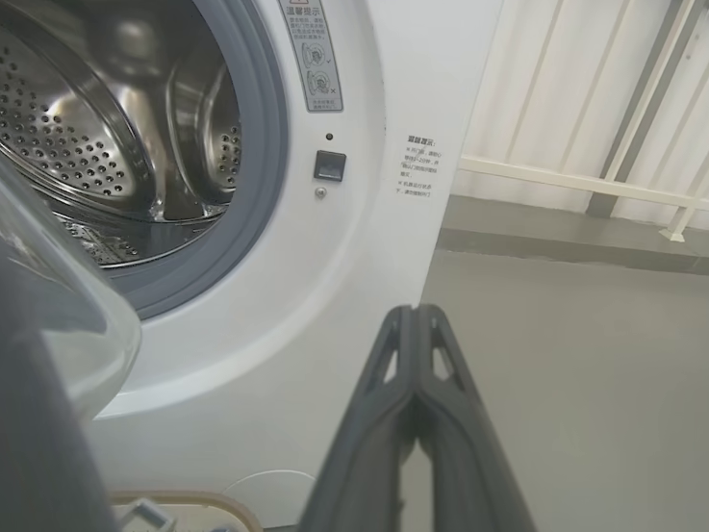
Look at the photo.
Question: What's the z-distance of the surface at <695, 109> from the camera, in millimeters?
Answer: about 1156 millimeters

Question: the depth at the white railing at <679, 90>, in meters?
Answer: about 1.165 meters

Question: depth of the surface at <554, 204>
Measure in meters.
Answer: about 1.529 meters

